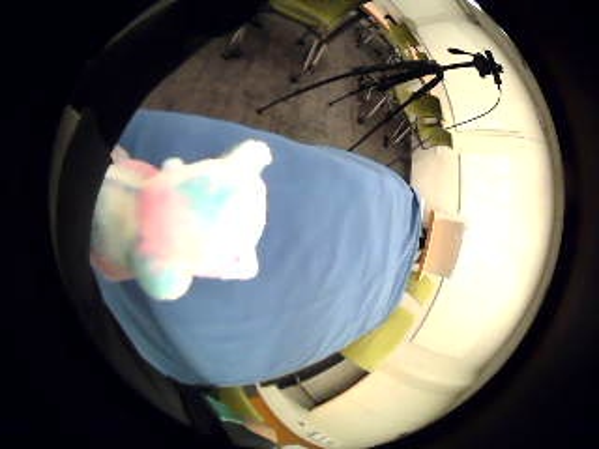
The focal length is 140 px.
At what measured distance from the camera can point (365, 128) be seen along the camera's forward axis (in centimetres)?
122.8

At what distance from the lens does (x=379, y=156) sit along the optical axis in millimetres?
1383

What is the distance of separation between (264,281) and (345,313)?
0.637ft

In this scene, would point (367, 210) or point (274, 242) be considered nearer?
point (274, 242)

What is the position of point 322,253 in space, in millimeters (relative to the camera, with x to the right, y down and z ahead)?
(24, 48, 177)

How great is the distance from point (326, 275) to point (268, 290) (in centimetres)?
8.5

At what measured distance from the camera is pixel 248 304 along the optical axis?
0.433 ft

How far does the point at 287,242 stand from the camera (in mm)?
145

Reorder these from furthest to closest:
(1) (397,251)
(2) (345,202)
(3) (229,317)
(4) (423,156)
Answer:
(4) (423,156) > (1) (397,251) > (2) (345,202) > (3) (229,317)

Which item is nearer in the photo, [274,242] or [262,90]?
[274,242]

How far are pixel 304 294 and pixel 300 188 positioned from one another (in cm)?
13.8

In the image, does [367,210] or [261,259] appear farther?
[367,210]

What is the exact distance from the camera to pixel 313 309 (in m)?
0.19

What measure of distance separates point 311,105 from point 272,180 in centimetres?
113.5

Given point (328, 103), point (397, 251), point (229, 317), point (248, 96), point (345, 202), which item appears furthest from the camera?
point (328, 103)

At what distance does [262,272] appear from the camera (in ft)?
0.45

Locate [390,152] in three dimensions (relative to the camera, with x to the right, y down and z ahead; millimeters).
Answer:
(1071, -793, 1492)

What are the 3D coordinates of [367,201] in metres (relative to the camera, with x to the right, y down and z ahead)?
(0.099, -0.023, 0.207)

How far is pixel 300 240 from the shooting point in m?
0.15

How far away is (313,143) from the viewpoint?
96.1cm

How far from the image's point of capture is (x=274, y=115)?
0.79 metres

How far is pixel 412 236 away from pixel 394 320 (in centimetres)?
71.9

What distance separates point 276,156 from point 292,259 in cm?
10.9
